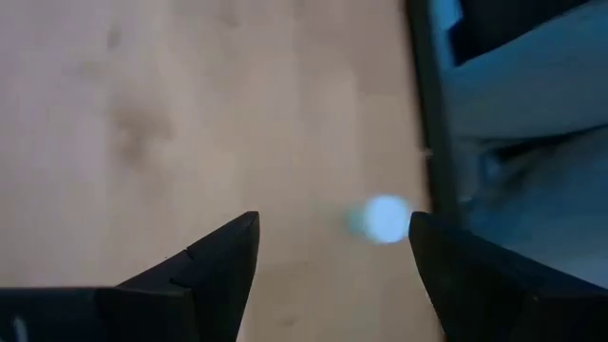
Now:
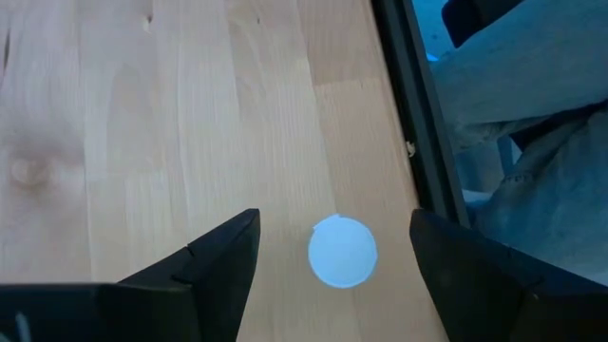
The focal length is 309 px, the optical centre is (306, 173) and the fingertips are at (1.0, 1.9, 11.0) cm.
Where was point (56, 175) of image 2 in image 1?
[151, 144]
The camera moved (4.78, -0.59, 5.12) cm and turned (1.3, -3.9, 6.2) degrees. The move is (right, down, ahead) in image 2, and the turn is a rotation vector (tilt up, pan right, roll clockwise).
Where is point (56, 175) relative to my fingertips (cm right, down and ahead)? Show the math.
Match in image 1: (151, 144)
Lens distortion: small
Corrected for the turn = (151, 144) rotated by (-1.3, 3.9, -6.2) degrees = (175, 167)
Disparity in x = 175 - 56 = 119 px
Pixels from centre = 175 - 306 = -131 px
Depth = (focal length · move right - pixels from centre · move ahead) / disparity = (309 · 4.78 - (-131) · 5.12) / 119 = (1477.02 - (-670.72)) / 119 = 2147.74 / 119 = 18.0 cm
Right of the camera ≈ -14.8 cm
Down from the camera ≈ 0.1 cm
Offset = (right, down, depth) - fingertips = (-14.8, 0.1, 18.0) - (1.0, 1.9, 11.0) = (-15.8, -1.8, 7.0) cm
Between the fingers? no
